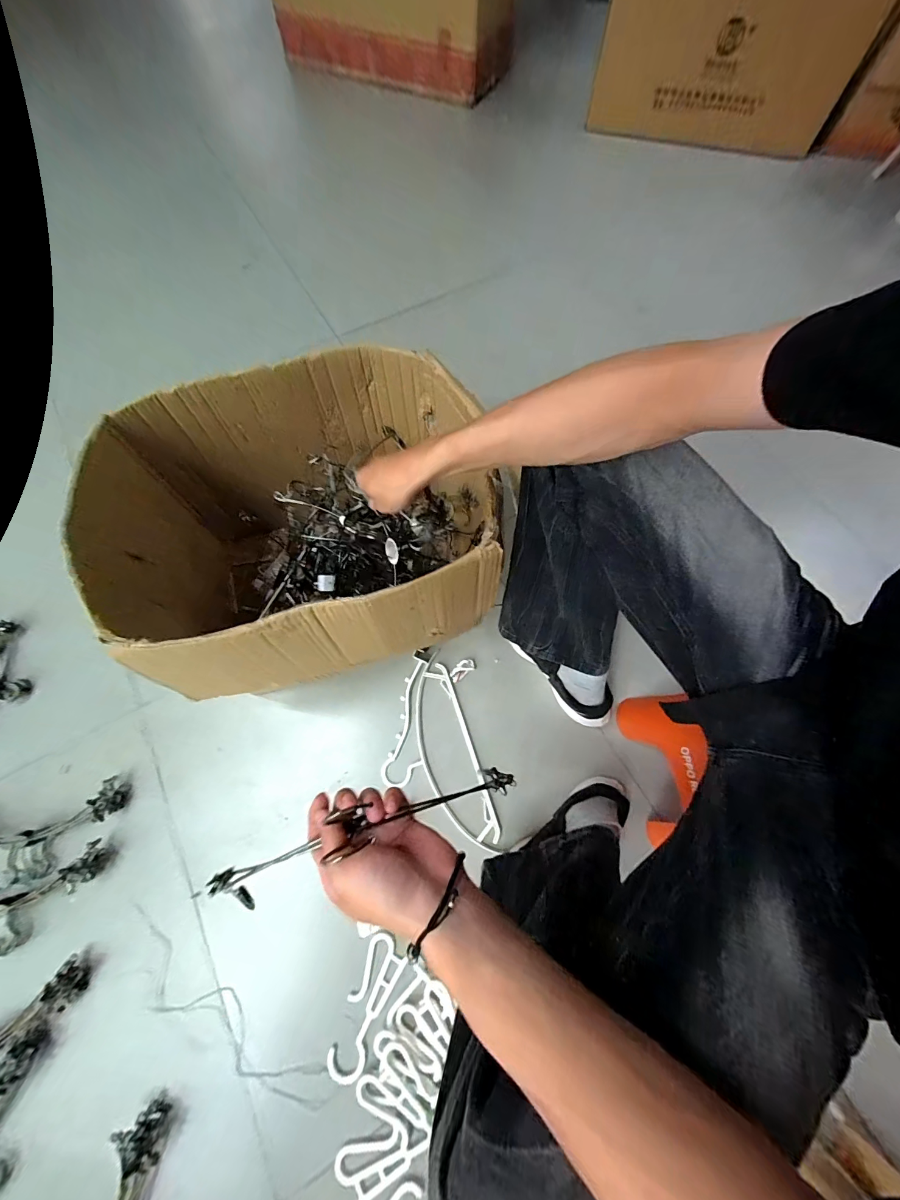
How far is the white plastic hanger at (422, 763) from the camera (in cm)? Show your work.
Edges: (435, 649), (465, 840)
Actual span ≈ 37.8 cm
Span in the image = sqrt((465 - 435)^2 + (840 - 649)^2) = 193 px
Focal length ≈ 390 px
Distance from the camera = focal length * actual span / span in the image = 390 * 37.8 / 193 = 76.4 cm
